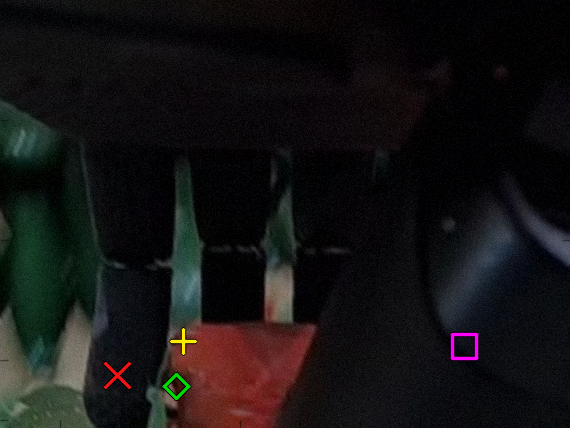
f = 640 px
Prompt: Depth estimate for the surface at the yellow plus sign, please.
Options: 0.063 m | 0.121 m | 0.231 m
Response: 0.121 m

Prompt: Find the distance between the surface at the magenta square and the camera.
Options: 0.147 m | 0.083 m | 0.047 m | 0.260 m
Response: 0.047 m

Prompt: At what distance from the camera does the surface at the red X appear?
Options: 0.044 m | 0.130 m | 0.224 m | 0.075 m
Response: 0.130 m

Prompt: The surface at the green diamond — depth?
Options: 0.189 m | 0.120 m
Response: 0.120 m

